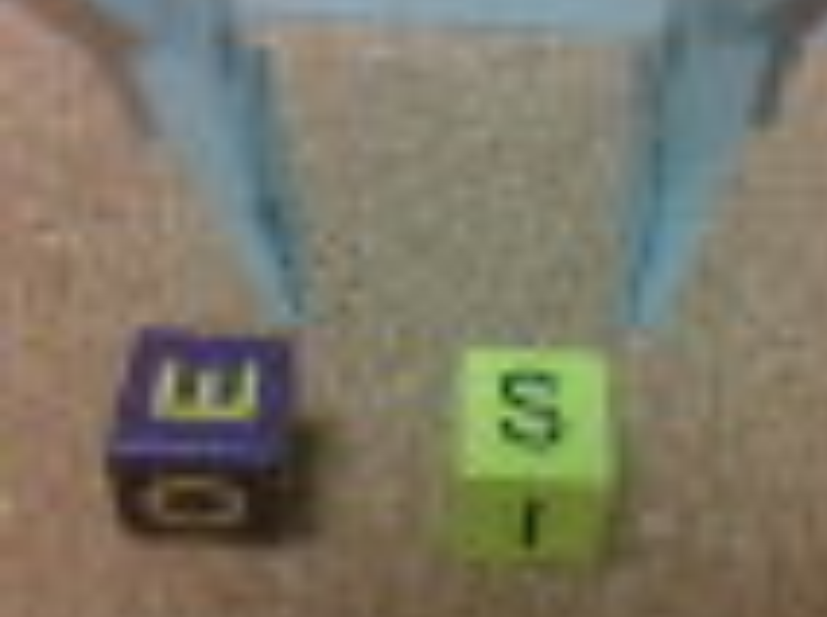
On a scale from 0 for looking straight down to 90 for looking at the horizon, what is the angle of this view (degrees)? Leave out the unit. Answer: 39
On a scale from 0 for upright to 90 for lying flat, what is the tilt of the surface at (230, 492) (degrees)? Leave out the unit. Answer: 2
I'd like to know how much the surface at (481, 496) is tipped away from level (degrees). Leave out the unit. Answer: 88
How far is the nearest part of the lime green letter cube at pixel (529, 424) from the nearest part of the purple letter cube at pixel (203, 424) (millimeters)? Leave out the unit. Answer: 36
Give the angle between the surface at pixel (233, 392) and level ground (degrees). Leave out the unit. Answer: 1
